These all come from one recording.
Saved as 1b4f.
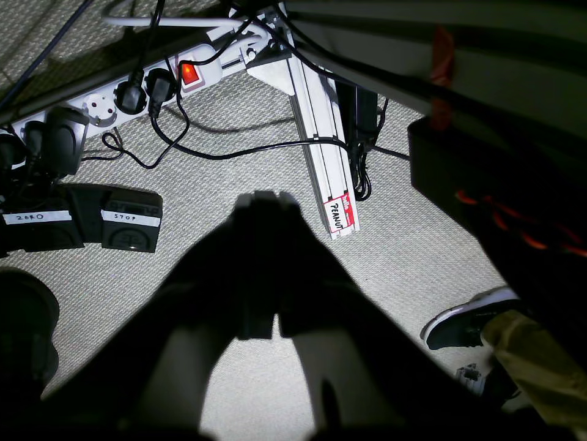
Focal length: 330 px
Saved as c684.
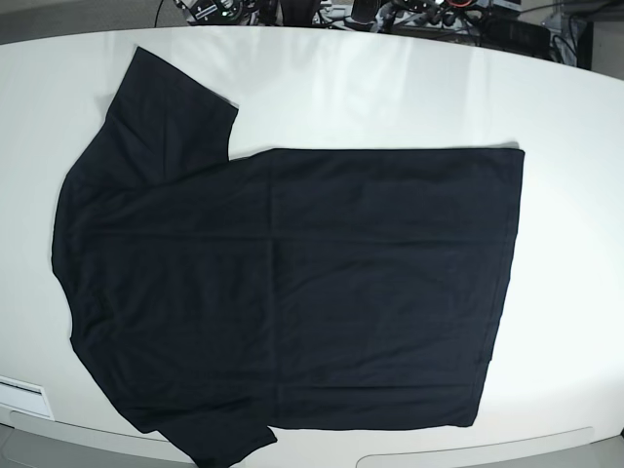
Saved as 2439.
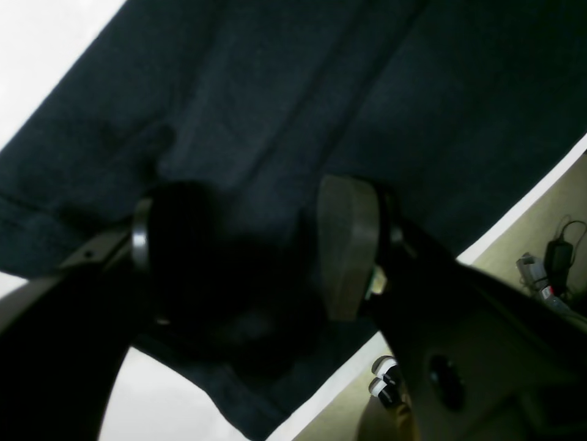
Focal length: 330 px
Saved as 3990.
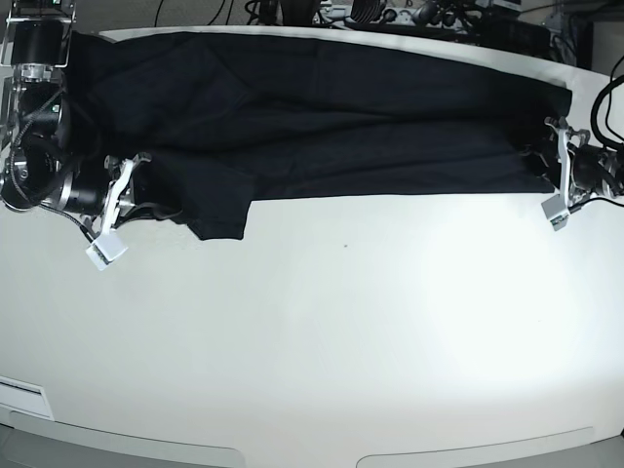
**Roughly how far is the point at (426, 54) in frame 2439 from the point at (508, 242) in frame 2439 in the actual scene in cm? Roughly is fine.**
130 centimetres

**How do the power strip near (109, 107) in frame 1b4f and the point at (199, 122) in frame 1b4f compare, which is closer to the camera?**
The power strip near (109, 107) in frame 1b4f

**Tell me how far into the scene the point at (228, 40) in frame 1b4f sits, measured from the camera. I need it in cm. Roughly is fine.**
39 centimetres

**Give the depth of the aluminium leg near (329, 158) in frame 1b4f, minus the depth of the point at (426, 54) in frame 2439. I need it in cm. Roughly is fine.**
42 centimetres

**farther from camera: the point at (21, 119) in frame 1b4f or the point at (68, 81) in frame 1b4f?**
The point at (68, 81) in frame 1b4f

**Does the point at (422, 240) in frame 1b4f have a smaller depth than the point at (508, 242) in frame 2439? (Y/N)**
Y

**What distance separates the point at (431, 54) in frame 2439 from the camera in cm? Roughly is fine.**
12 centimetres

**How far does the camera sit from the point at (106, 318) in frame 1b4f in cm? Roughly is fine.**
65 centimetres

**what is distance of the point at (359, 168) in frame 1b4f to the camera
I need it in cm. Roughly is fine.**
58 centimetres

